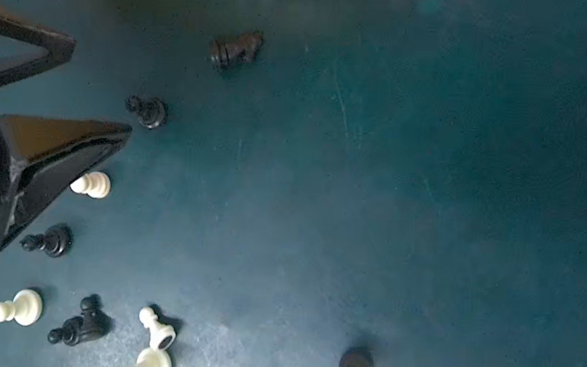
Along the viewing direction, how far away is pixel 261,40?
Around 11.6 inches

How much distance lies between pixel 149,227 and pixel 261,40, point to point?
Around 5.0 inches

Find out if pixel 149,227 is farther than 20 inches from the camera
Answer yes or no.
No

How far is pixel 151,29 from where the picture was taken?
Around 12.2 inches

